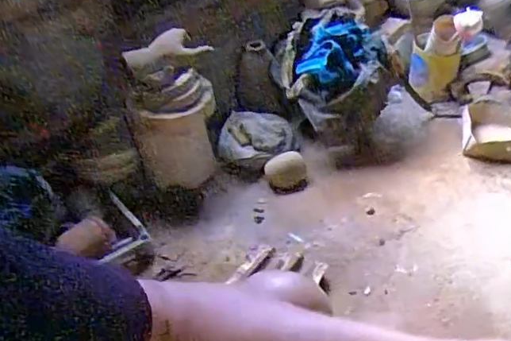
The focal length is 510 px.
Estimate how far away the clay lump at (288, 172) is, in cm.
134.3
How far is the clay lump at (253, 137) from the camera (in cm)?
140.7
